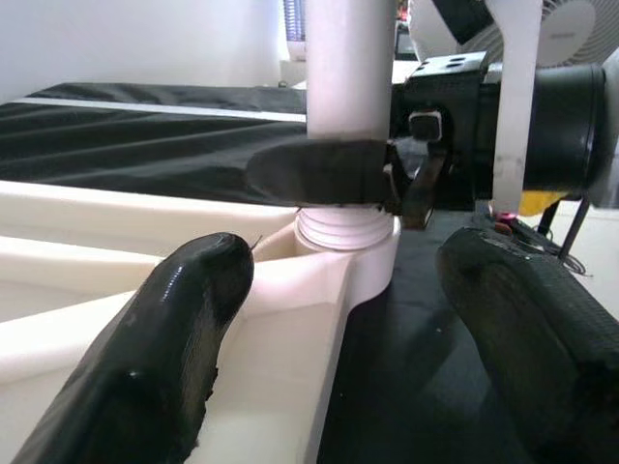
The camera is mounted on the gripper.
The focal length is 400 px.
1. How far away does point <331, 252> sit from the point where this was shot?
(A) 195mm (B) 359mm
A
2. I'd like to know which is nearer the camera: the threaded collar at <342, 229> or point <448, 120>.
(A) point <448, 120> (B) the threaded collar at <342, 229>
A
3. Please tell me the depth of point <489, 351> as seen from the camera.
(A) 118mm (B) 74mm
B
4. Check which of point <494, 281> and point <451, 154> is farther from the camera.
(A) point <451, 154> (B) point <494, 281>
A
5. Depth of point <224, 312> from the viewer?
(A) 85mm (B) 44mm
A
